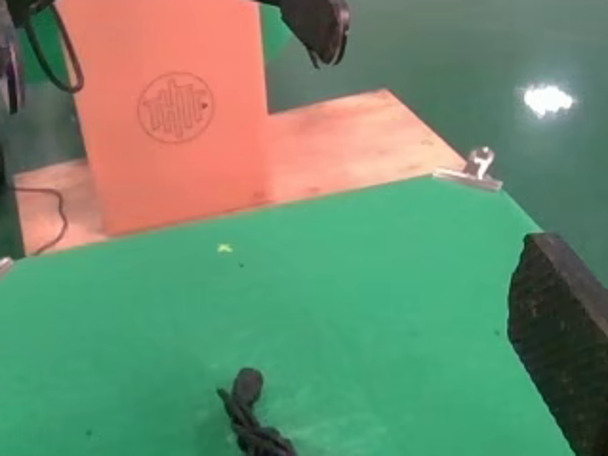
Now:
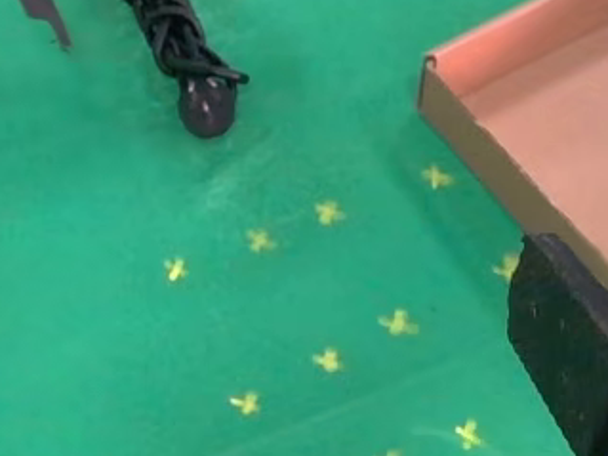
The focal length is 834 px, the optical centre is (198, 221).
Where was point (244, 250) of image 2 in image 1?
out of view
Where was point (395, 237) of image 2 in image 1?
out of view
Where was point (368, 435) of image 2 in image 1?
out of view
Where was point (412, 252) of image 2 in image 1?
out of view
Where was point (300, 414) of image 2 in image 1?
out of view
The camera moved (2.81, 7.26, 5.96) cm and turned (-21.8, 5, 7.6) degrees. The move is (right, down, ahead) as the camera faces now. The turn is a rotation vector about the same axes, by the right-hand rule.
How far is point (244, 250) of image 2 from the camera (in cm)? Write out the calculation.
Match in image 1: out of view, so can't triangulate
Depth ≈ 46.7 cm
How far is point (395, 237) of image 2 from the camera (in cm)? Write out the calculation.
Match in image 1: out of view, so can't triangulate
Depth ≈ 46.7 cm
